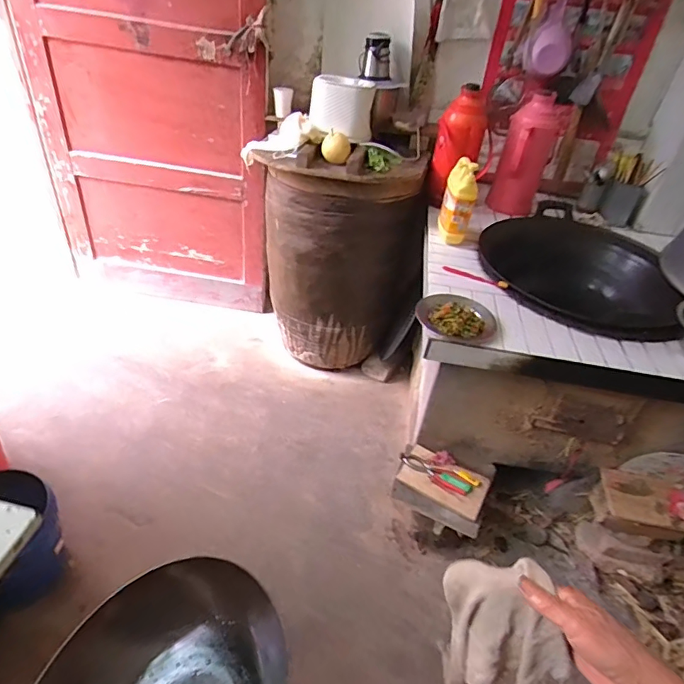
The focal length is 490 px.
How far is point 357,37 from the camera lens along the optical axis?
148.1cm

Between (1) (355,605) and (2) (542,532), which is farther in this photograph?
(2) (542,532)

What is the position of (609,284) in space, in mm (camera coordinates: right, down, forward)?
(827, -178, 1512)

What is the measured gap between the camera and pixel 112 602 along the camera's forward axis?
0.50m

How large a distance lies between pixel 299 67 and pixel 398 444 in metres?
1.29

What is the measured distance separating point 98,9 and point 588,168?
1603 mm

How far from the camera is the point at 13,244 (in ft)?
7.13

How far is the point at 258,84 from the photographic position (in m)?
1.53

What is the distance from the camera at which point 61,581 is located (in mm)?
1186

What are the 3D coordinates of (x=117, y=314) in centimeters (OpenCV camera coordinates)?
(-95.9, -11.6, 208.6)

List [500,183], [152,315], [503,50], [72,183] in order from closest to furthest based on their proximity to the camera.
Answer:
[503,50]
[500,183]
[72,183]
[152,315]

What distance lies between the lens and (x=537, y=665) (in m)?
0.46

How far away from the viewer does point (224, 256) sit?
1.97 m

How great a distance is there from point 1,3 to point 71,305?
3.451ft

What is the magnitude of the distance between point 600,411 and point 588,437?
10.9 cm

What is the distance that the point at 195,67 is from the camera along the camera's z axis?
1.54 meters

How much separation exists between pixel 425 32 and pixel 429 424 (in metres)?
1.16

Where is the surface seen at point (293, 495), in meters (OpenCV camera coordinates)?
(-0.147, 0.464, 1.479)

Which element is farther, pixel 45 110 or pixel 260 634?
pixel 45 110

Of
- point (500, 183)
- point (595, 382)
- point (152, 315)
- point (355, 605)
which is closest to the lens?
point (595, 382)

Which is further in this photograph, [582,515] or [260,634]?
[582,515]

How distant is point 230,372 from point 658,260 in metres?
1.46

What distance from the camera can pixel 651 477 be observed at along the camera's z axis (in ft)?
4.53
